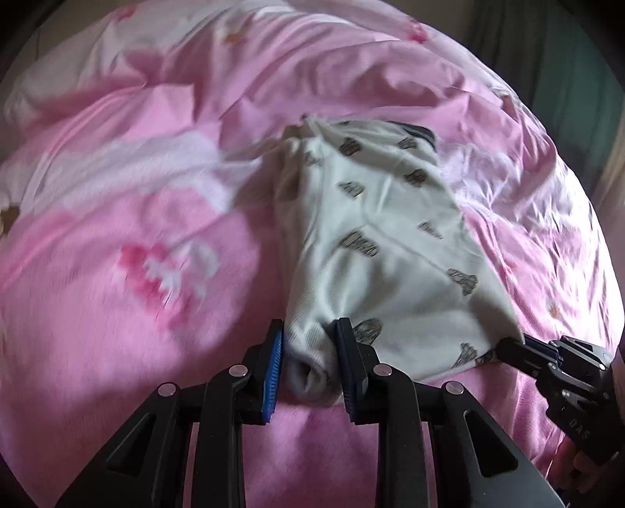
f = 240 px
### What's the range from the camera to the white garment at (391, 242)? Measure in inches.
5.4 inches.

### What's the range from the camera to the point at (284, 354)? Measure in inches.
4.1 inches.

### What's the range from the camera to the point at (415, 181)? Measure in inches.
7.2 inches.

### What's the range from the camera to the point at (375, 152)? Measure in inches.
7.2 inches.

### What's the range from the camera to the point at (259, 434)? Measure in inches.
3.7 inches.

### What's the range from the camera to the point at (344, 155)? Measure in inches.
7.2 inches.

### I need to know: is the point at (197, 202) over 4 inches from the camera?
Yes.

